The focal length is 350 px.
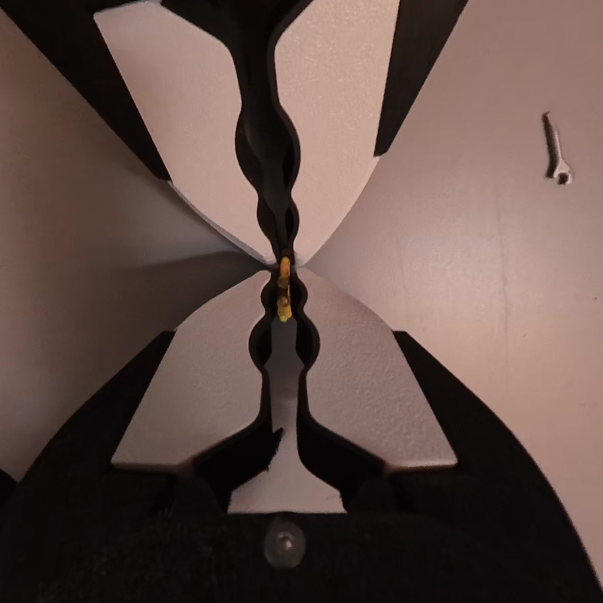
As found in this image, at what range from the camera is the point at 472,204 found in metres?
0.154

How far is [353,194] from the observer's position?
10.9cm

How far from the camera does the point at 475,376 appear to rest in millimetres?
172

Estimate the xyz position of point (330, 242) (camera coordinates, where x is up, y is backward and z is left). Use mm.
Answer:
(27, -156, -13)

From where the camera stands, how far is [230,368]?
8.3 centimetres

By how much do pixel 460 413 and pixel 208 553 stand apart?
0.178ft

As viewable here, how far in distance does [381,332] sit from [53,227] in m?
0.149

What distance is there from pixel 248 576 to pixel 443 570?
0.026 meters

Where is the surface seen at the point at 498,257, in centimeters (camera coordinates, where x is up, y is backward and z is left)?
(2.0, -16.0, -8.7)

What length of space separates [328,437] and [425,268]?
11.2 cm

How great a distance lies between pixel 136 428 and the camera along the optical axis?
0.069 m

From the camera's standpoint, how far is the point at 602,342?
0.170 metres

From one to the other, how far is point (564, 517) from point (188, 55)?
0.113m

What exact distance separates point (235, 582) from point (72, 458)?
0.038 meters

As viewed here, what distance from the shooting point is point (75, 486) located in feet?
0.192

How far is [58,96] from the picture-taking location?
13.9 centimetres

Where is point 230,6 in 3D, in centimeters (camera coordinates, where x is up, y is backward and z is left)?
(11.3, -13.2, 2.8)

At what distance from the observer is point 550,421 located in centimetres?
17.8
